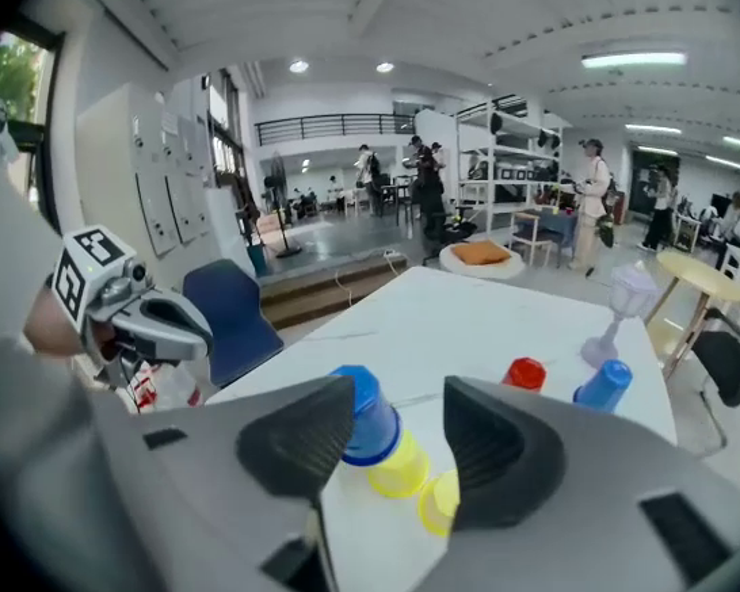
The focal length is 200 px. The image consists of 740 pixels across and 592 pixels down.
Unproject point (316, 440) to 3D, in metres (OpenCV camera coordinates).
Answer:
(-0.024, 0.063, 0.080)

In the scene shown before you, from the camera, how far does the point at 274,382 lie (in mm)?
363

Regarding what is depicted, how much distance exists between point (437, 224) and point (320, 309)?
1554 millimetres

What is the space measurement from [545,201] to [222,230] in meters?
3.699

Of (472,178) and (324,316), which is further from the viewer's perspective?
(472,178)

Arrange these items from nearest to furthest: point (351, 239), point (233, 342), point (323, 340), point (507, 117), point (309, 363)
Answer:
1. point (309, 363)
2. point (323, 340)
3. point (233, 342)
4. point (507, 117)
5. point (351, 239)

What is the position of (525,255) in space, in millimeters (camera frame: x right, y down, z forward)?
(2006, -500, 2168)

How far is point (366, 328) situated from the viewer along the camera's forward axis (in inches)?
18.05

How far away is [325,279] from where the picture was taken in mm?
2131

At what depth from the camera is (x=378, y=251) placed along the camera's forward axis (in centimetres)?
253.4

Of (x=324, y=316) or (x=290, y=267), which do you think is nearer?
(x=324, y=316)

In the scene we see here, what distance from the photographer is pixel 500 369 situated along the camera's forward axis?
0.972 feet

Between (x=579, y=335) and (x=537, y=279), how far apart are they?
2022mm

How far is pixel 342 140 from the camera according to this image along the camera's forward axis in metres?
4.881

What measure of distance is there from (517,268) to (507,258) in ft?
0.736

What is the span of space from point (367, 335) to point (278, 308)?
1.797 metres

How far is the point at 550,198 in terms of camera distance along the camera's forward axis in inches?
73.30

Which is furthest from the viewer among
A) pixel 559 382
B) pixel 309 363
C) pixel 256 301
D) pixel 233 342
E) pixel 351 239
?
pixel 351 239

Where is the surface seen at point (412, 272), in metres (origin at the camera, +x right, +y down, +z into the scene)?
(0.142, -0.076, 0.665)

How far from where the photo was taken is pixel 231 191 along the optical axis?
2.602 m

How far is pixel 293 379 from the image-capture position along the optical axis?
0.364 metres

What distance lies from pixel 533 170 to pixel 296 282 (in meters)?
3.774

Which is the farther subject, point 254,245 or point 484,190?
point 484,190
